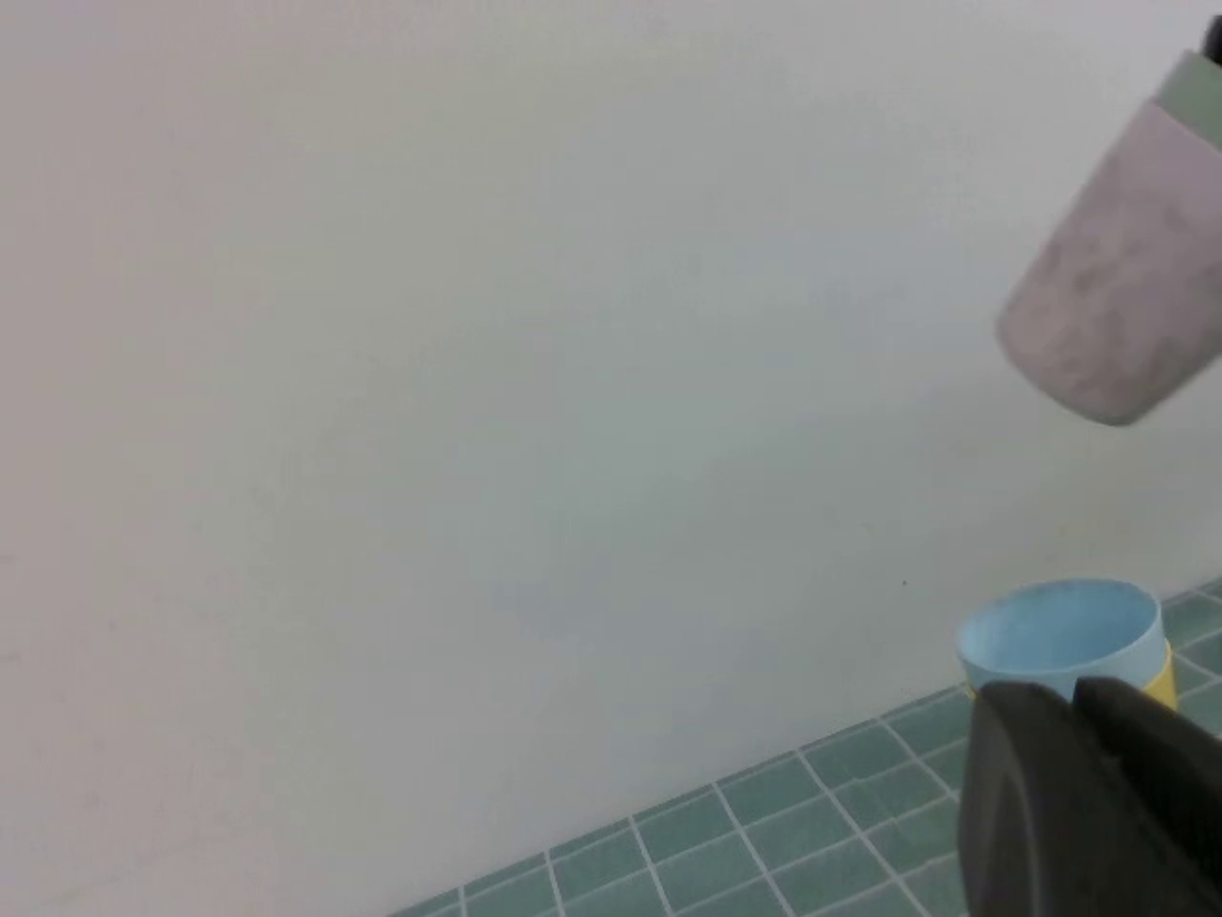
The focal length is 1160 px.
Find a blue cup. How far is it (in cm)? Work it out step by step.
Pixel: (1058, 633)
Opposite edges: (959, 630), (1167, 645)
Apparent span = sqrt((1167 - 959)^2 + (645 - 630)^2) = 209 px
Actual span: about 8.3 cm
Depth = focal length * actual span / apparent span = 1160 * 8.3 / 209 = 46.1 cm
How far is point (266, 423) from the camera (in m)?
0.571
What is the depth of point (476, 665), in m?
0.622
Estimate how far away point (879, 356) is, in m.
0.622
